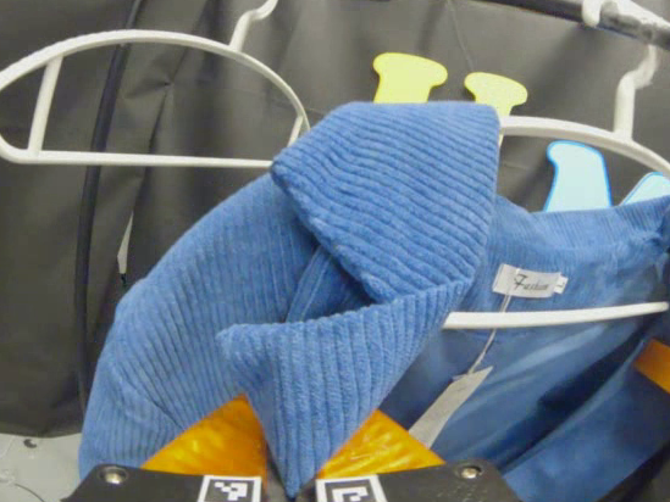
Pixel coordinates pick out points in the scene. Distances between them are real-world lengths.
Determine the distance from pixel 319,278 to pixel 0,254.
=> 0.947 metres.
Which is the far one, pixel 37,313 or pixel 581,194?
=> Pixel 37,313.
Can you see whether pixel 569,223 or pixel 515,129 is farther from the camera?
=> Pixel 569,223.
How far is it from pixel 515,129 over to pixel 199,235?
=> 0.132 metres.
